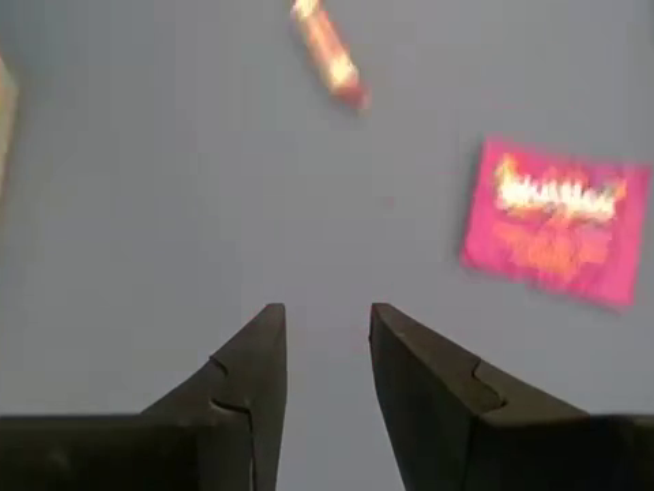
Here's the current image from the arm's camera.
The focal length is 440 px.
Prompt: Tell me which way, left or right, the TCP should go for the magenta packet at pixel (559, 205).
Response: right

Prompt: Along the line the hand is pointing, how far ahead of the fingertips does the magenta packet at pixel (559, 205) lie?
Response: 4.9 in

